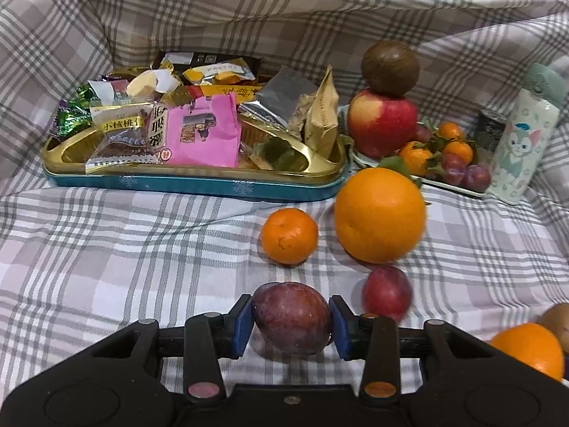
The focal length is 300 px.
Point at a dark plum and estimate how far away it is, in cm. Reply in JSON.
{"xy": [292, 318], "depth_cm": 12.9}
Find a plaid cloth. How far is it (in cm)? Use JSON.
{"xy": [90, 251], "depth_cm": 18.9}
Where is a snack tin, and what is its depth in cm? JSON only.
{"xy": [194, 178], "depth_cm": 22.6}
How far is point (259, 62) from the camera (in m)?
0.344
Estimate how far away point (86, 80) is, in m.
0.275
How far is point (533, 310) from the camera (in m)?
0.217
